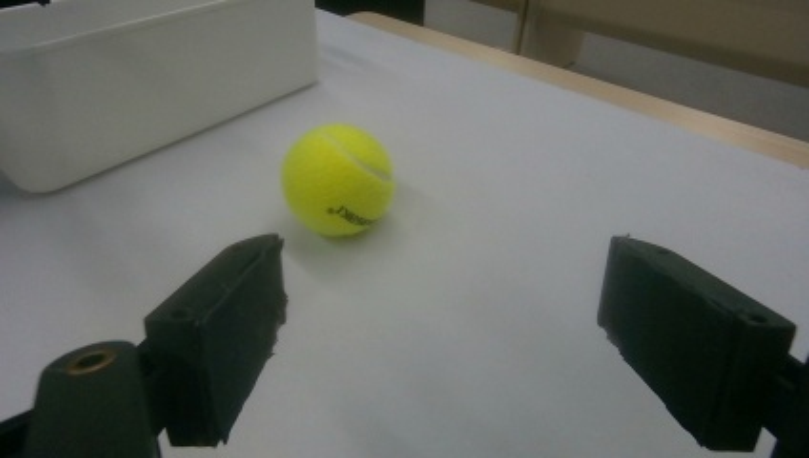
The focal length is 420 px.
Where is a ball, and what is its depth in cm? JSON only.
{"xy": [338, 182], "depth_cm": 22.1}
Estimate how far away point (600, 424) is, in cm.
18.2
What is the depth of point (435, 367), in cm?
20.1
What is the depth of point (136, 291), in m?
0.23
